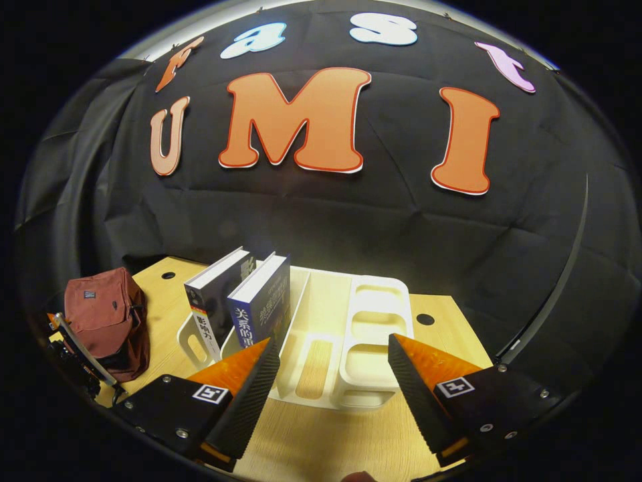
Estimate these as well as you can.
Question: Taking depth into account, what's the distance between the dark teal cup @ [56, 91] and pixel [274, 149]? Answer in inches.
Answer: Not in view

Question: Give an estimate of the distance between the blue-spined book @ [257, 301] and pixel [351, 99]. Answer in inches.
Answer: 17.1 in

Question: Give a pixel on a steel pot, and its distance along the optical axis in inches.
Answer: Can't see any steel pot

Question: Point to the white bookshelf, then give the depth in inches.
Answer: [365, 334], 11.0 in

Question: Say whether pixel [324, 128] is located less than 32 in from the camera that shot this. Reply YES or NO.
Answer: YES

